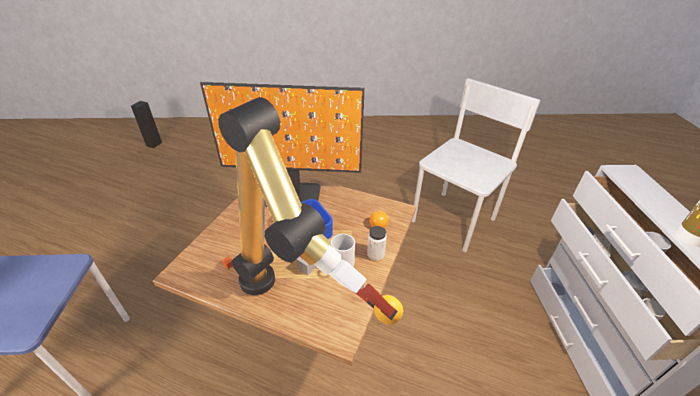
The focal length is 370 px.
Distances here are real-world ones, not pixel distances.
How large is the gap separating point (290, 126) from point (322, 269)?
734 mm

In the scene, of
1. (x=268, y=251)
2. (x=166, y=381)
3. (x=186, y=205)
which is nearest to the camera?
(x=268, y=251)

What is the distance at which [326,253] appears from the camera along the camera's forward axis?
0.783 meters

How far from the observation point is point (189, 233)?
2330mm

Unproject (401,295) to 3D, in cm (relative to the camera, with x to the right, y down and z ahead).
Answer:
(27.8, 52.7, 199.0)

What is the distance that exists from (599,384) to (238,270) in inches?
60.27

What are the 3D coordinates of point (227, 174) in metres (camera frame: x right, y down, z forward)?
(-0.934, -0.179, 2.816)

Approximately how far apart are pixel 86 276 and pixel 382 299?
2001mm

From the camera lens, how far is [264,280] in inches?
47.30

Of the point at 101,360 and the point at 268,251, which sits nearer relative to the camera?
the point at 268,251

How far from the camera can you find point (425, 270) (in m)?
2.128

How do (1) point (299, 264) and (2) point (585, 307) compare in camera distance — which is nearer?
(1) point (299, 264)

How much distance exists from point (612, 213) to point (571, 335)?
0.636 metres

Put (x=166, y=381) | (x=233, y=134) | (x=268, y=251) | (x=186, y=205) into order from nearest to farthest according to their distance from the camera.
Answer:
(x=233, y=134) → (x=268, y=251) → (x=166, y=381) → (x=186, y=205)

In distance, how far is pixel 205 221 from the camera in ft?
7.918

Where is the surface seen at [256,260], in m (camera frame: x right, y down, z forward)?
(-0.283, 0.188, 1.118)

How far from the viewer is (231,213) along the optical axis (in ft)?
4.926

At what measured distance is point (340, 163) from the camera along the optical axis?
1468 mm

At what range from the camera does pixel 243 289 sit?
1192mm

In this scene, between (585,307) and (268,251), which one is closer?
(268,251)

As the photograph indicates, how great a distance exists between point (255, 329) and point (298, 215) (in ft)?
4.194

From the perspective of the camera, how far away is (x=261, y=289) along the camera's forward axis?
46.55 inches

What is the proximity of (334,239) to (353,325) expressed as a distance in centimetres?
29.1
